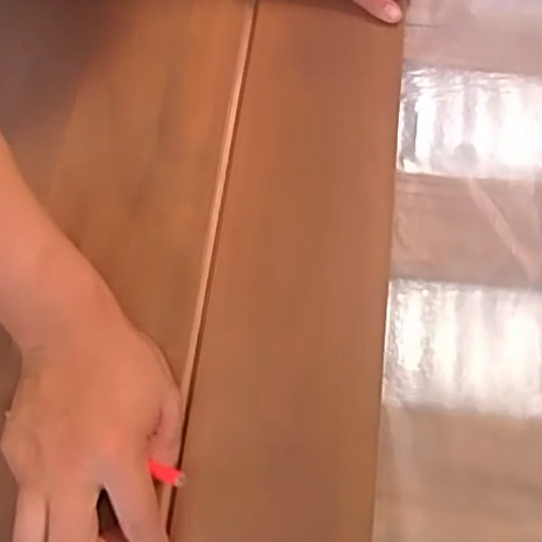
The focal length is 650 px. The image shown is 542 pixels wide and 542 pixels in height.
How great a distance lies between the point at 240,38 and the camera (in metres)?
0.51

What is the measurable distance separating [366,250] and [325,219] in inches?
1.50

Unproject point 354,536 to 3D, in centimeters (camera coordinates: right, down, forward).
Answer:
(5.2, 15.6, 41.7)

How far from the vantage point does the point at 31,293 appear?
39.7 cm

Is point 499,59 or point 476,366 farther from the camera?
point 499,59

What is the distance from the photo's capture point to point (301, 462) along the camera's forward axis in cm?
43.7

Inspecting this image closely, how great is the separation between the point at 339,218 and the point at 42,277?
7.80 inches

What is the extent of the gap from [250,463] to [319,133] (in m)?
0.23

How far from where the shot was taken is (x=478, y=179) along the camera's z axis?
0.47 meters

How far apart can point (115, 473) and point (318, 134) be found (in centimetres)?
25.8

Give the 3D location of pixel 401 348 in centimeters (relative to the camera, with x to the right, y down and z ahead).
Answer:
(9.3, 5.2, 46.0)

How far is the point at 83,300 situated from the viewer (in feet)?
1.36

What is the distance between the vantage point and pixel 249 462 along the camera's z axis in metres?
0.44

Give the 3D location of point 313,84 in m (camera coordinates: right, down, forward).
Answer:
(0.033, -0.145, 0.484)

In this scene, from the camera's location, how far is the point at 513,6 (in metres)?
0.50

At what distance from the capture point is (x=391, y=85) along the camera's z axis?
475 millimetres

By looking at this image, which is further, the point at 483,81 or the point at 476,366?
the point at 483,81

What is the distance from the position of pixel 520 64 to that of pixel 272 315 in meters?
0.28

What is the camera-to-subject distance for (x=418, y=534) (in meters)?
0.43

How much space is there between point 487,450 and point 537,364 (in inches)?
2.59
